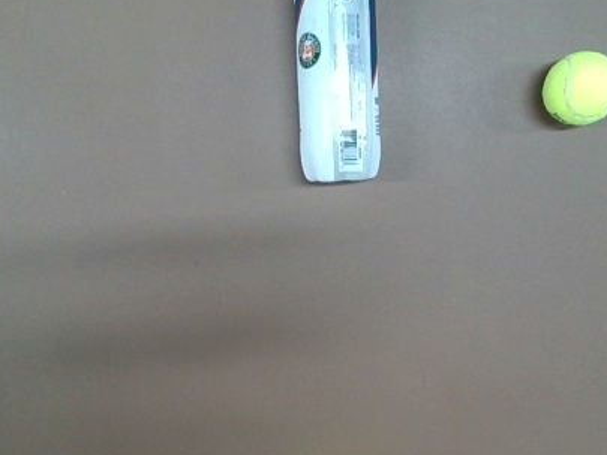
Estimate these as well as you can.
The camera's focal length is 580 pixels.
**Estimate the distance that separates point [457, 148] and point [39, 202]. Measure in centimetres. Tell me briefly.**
The actual distance between point [457, 148] and point [39, 202] is close to 43.5 cm.

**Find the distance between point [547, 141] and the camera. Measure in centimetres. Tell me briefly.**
Looking through the camera, point [547, 141] is about 58.8 cm away.

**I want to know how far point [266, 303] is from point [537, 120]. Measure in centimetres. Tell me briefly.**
The vector from point [266, 303] to point [537, 120] has a length of 33.3 cm.

